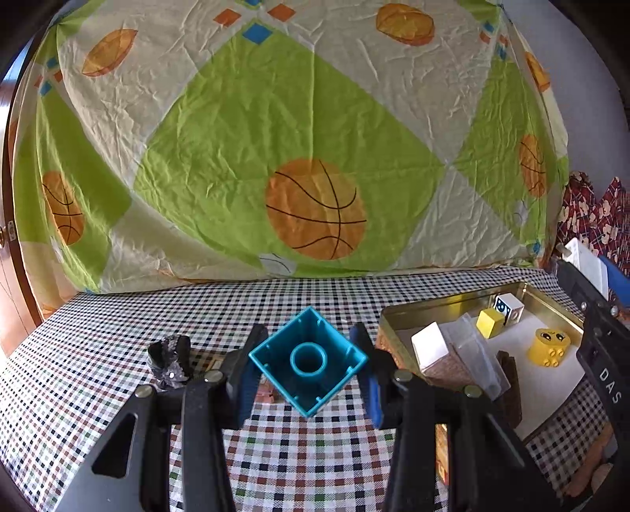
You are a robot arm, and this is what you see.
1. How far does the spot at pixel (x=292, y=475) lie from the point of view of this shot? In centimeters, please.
13
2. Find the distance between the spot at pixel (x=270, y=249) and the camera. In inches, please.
15
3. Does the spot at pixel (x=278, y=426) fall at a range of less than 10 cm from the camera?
no
